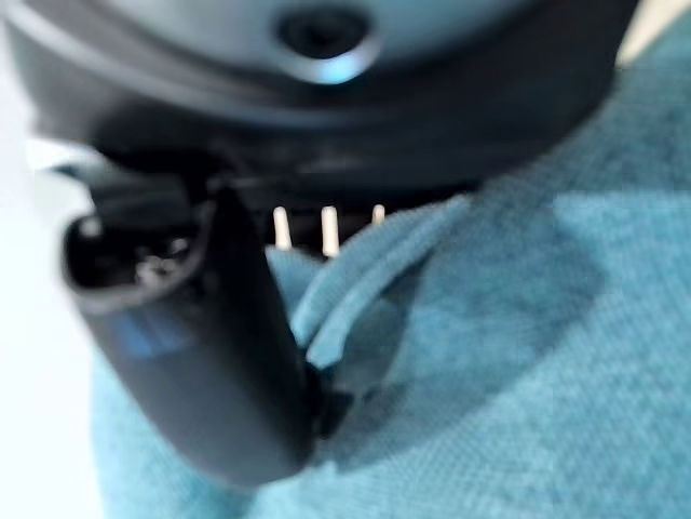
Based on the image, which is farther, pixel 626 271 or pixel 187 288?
pixel 626 271

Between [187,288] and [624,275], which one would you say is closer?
[187,288]

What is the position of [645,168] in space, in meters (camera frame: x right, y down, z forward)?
(0.077, -0.026, 0.084)

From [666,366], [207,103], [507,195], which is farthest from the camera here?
[507,195]

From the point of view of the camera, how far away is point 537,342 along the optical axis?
3.45 inches

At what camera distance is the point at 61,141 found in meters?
0.06

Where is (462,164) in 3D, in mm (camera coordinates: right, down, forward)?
(26, -23, 71)

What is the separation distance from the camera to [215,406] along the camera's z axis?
0.07 metres

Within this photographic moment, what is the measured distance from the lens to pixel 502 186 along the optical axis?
0.324 ft

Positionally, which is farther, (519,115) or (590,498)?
(590,498)

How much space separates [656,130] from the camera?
8.8 centimetres

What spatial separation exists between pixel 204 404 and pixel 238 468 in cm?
4.0

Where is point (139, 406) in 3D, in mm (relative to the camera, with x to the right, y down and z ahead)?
(-41, 27, 66)

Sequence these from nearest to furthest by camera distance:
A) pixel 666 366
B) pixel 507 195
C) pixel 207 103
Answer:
pixel 207 103 → pixel 666 366 → pixel 507 195

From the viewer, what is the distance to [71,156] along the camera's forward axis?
55 mm

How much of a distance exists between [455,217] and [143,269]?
0.270ft

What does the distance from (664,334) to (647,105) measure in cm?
6.6

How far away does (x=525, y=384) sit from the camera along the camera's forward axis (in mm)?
86

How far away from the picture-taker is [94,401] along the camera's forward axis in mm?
121

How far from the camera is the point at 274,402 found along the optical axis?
0.09 meters

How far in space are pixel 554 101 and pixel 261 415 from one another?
0.10 meters

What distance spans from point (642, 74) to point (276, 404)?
145mm

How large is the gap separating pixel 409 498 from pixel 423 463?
0.01m
